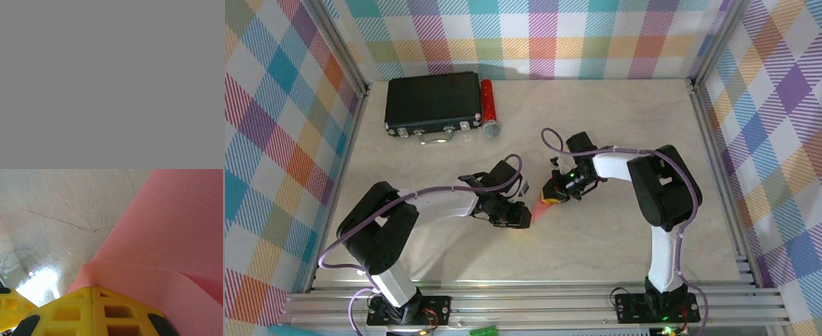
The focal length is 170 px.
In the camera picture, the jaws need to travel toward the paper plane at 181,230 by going up.
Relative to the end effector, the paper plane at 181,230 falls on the right.
